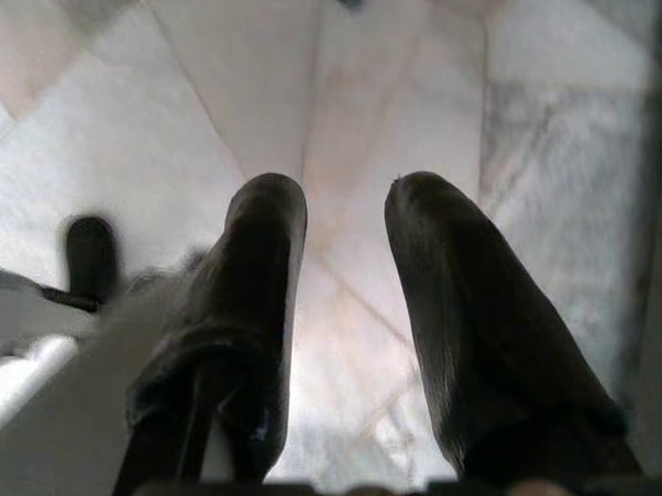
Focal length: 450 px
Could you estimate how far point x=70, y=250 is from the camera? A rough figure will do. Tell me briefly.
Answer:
Maybe 60 cm.
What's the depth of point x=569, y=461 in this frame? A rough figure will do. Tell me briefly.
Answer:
Around 7 cm.
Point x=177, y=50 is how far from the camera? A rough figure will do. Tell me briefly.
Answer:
Roughly 60 cm from the viewpoint.
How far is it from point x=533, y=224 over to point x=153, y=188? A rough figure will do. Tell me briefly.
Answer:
approx 55 cm
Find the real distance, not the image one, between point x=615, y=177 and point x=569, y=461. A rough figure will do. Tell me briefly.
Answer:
Straight line: 72 cm.
